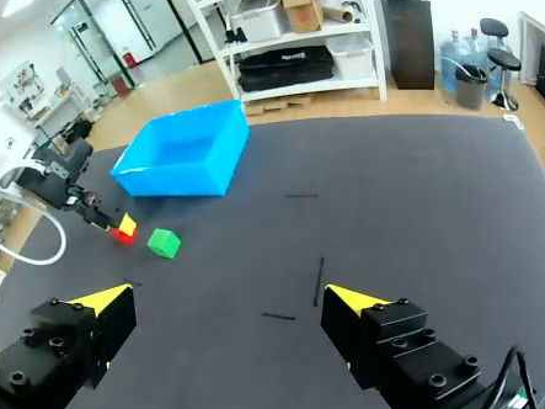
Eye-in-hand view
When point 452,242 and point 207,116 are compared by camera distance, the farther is point 207,116.
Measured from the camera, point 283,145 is 0.435 metres away.
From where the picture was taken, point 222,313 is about 0.276 metres away.
